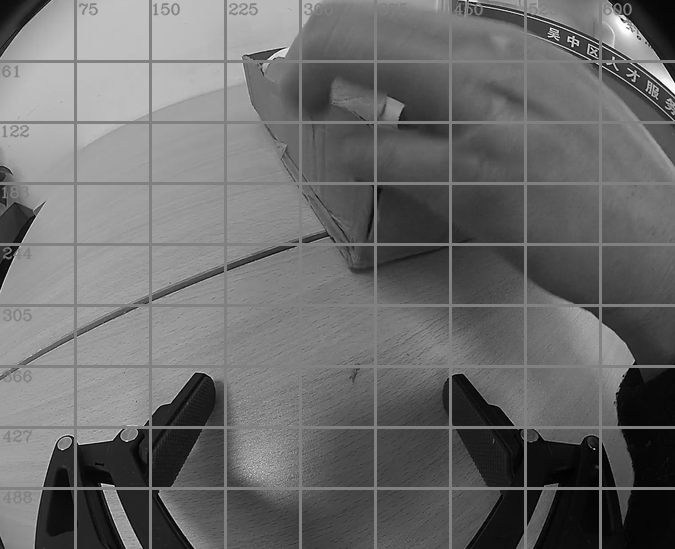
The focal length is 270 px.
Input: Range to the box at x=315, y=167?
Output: It's roughly 0.157 m from the lens.
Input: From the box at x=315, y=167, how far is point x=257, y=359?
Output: About 0.114 m apart.
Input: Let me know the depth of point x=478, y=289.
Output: It's roughly 0.153 m from the lens.
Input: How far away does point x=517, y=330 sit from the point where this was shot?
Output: 0.135 m from the camera.
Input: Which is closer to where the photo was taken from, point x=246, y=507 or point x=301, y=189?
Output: Looks like point x=246, y=507.
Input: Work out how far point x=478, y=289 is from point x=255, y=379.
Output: I'd say 0.137 m.
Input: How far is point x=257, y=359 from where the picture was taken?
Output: Maybe 0.122 m.
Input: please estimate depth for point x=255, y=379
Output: I'd estimate 0.115 m.
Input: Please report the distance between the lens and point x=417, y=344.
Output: Close to 0.129 m.
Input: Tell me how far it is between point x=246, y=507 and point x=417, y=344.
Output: Roughly 0.112 m in a straight line.
